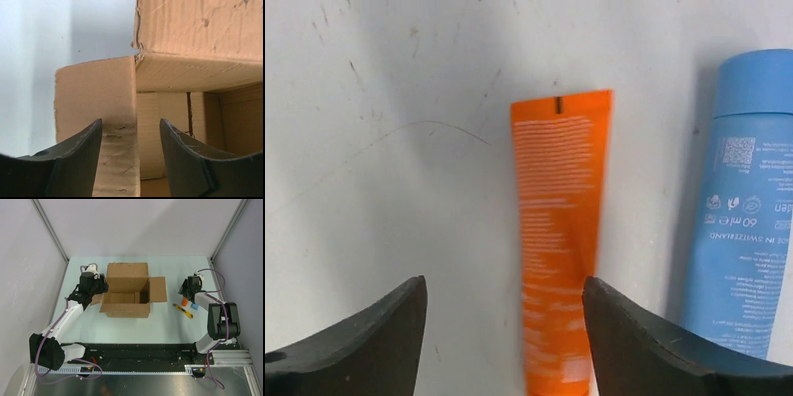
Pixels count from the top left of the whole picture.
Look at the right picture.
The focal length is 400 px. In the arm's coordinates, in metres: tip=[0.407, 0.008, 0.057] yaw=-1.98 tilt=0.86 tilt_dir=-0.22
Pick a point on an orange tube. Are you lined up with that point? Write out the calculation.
Orange tube: at (556, 269)
Going straight down, the gripper lands at: (519, 263)
Offset right in the picture ~ 0.019 m
Offset up in the picture ~ 0.001 m
Picture right, in the arm's axes = (cos(yaw), sin(yaw)) = (cos(-1.98), sin(-1.98)) = (-0.398, -0.917)
Picture up, in the arm's axes = (-sin(yaw), cos(yaw)) = (0.917, -0.398)
Move = offset right * picture right + offset up * picture up = 0.019 * (-0.398, -0.917) + 0.001 * (0.917, -0.398) = (-0.007, -0.018) m
Target = tip + move = (0.407, 0.008) + (-0.007, -0.018) = (0.400, -0.010) m
Length of the move = sqrt((-0.007)**2 + (-0.018)**2) = 0.019 m
Lined up (within 0.02 m)? 0.019 < 0.02, so yes
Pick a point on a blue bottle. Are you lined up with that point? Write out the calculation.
Blue bottle: at (744, 199)
Going straight down, the gripper lands at: (519, 263)
Offset right in the picture ~ 0.091 m
Offset up in the picture ~ 0.029 m
Picture right, in the arm's axes = (cos(yaw), sin(yaw)) = (cos(-1.98), sin(-1.98)) = (-0.398, -0.917)
Picture up, in the arm's axes = (-sin(yaw), cos(yaw)) = (0.917, -0.398)
Move = offset right * picture right + offset up * picture up = 0.091 * (-0.398, -0.917) + 0.029 * (0.917, -0.398) = (-0.010, -0.095) m
Target = tip + move = (0.407, 0.008) + (-0.010, -0.095) = (0.397, -0.087) m
Length of the move = sqrt((-0.010)**2 + (-0.095)**2) = 0.096 m
Lined up (within 0.02 m)? 0.096 >= 0.02, so no
